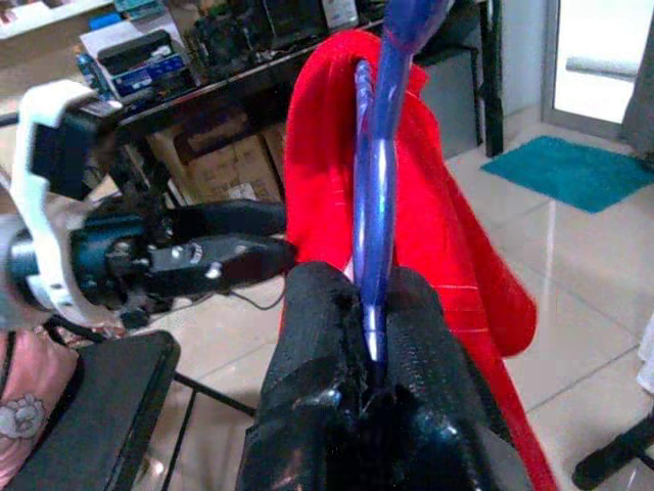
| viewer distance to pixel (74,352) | 88 cm. |
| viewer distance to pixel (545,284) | 107 cm. |
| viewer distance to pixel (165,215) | 23 cm. |
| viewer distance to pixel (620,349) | 91 cm. |
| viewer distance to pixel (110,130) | 19 cm. |
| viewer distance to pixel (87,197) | 20 cm. |
